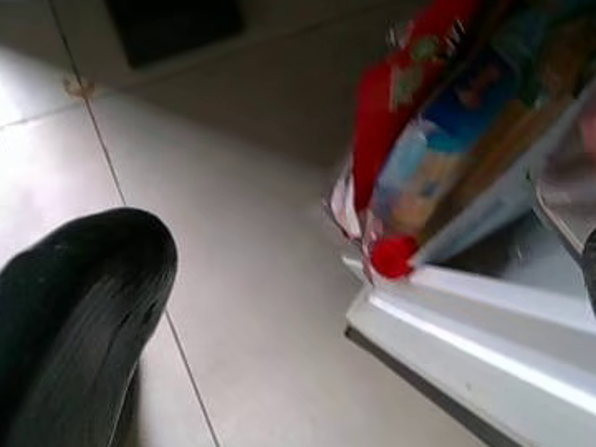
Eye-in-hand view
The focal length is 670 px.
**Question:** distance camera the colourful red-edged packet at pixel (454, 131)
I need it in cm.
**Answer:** 33.3

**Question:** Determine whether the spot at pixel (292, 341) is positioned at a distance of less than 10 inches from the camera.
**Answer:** no

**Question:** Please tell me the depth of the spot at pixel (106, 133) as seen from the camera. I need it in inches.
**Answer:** 25.0

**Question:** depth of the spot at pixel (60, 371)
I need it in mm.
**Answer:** 68

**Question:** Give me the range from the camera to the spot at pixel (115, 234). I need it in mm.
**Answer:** 86

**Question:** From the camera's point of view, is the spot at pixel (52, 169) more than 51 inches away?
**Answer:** no

